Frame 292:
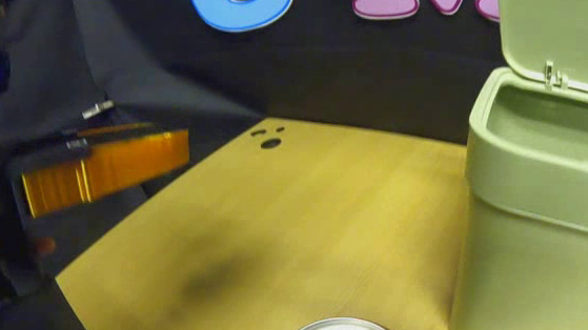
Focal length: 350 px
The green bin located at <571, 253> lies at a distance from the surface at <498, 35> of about 17.1 in.
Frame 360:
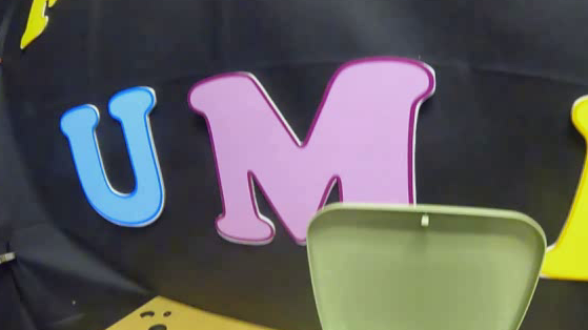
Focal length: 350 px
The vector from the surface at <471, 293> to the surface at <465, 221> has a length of 3.1 in.
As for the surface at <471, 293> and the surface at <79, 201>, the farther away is the surface at <79, 201>.
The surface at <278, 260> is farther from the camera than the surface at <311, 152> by 4.3 in.
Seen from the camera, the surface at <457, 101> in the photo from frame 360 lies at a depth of 14.4 in.
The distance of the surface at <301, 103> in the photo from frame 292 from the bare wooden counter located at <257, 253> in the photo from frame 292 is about 19.5 in.
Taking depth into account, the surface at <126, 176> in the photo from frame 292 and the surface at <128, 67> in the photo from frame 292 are 37.2 in apart.
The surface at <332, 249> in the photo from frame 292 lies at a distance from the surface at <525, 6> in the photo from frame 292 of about 18.0 in.
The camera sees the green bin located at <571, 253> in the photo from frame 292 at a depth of 6.3 in.
